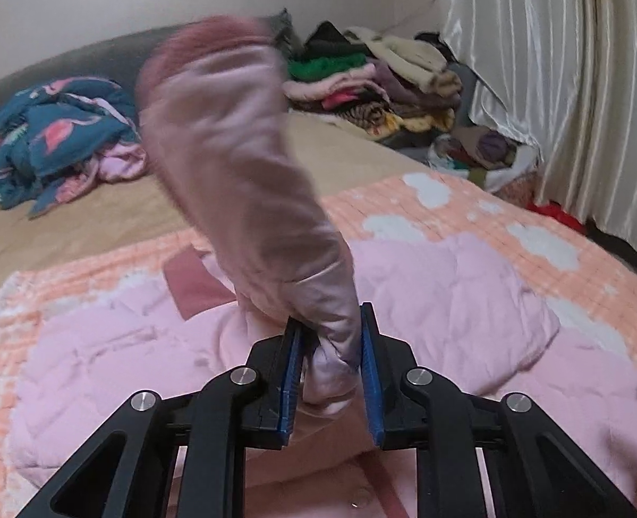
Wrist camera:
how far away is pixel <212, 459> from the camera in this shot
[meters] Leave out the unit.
0.050
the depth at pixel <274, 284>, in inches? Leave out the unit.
3.6
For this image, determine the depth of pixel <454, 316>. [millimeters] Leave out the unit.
274
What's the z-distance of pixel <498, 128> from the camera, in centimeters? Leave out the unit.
137.3
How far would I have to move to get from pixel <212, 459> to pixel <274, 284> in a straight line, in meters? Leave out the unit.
0.052
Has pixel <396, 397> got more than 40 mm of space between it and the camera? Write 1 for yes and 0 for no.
1
